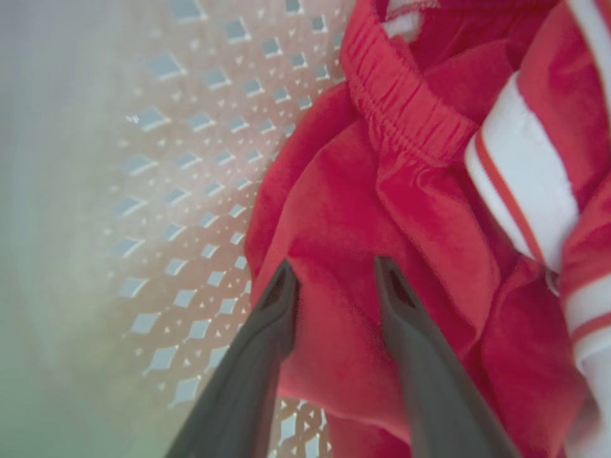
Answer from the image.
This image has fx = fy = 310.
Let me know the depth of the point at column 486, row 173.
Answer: 0.085m.
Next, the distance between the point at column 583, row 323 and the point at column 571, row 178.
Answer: 0.041m.
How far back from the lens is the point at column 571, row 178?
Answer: 0.077m.
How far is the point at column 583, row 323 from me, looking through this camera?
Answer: 0.079m.
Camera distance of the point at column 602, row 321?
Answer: 0.074m.
